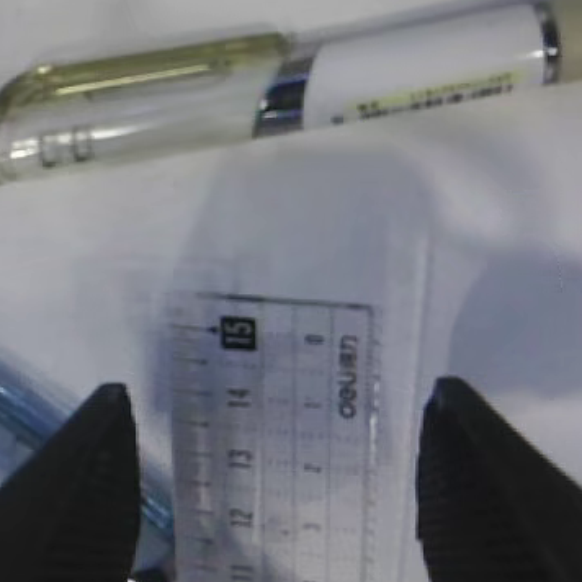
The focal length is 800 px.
gripper translation to the ruler seen at (286, 479) - 0.00 m to the right, 0.01 m down, 0.01 m back
